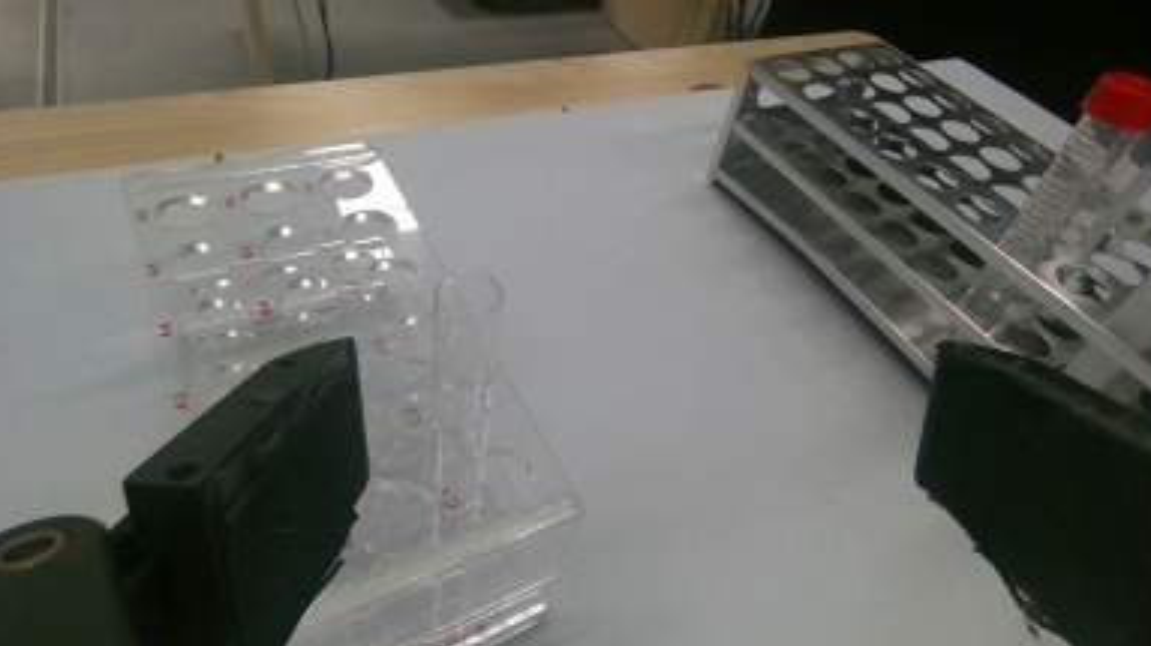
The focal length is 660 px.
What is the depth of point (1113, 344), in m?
0.221
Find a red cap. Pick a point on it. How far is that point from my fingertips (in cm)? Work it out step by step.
Where the fingertips would meet: at (629, 404), depth ≈ 11.4 cm
Red cap: at (1128, 97), depth ≈ 20.4 cm
Forward = object depth − fingertip depth = 20.4 − 11.4 = 9.0 cm
Right of the fingertips ≈ 16.5 cm
Down from the fingertips ≈ -9.0 cm
Distance = √(forward² + right² + down²) = √(9.0² + 16.5² + (-9.0)²) = 20.8 cm
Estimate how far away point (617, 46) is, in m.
2.067
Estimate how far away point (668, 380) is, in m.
0.275
